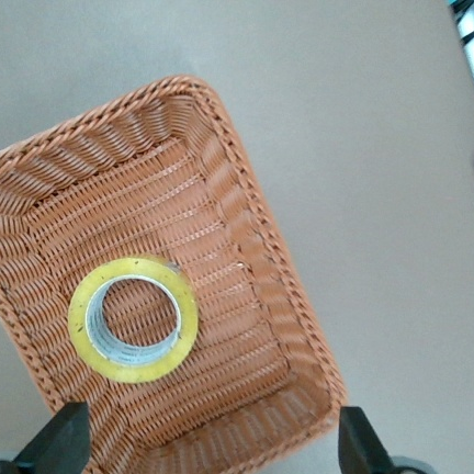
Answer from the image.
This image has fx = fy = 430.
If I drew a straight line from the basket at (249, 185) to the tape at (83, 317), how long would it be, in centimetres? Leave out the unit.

18.4

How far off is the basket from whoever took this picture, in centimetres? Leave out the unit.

36.6

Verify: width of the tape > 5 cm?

yes

